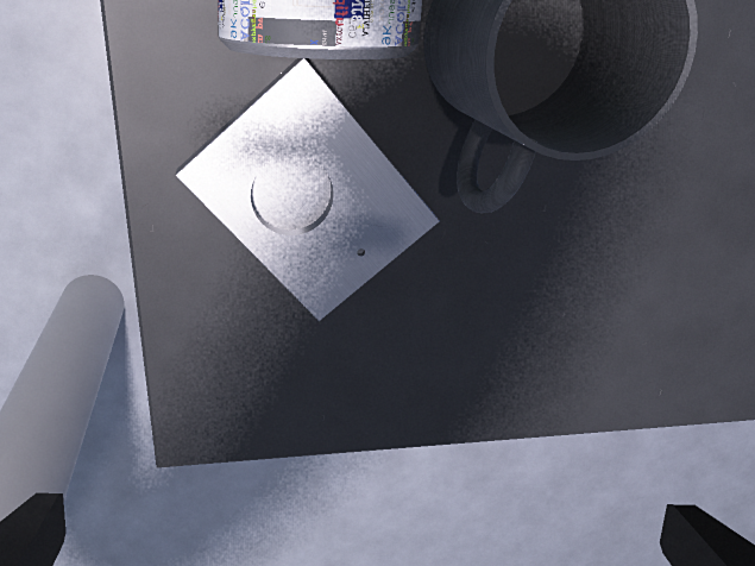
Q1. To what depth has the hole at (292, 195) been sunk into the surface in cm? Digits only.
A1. 0.9

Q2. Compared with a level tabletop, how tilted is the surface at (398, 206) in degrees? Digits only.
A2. 0

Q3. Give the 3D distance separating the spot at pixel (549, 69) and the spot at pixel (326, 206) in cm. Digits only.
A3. 13.1

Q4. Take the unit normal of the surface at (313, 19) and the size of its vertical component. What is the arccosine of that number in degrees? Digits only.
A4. 11

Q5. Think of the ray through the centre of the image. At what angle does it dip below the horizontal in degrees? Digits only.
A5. 65

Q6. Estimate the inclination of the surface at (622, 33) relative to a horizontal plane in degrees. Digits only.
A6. 90

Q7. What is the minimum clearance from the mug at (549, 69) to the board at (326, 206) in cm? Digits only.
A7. 2.4

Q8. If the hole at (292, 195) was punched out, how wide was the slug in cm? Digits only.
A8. 4.2

